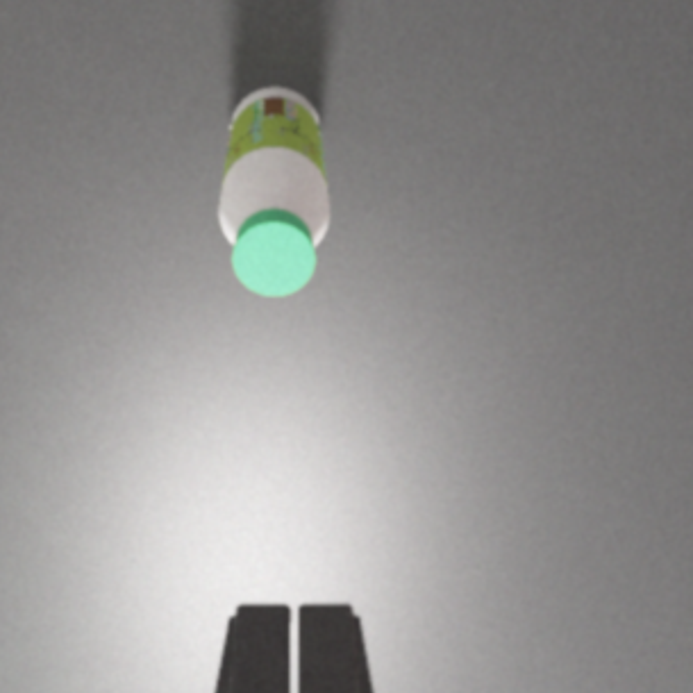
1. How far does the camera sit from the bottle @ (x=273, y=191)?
33.0 cm
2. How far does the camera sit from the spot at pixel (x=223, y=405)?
52.5 cm
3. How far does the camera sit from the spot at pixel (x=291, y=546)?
59.4 cm
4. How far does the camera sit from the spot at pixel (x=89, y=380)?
50.9 cm
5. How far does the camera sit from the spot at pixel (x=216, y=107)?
42.7 cm
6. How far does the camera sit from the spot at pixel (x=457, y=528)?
59.4 cm
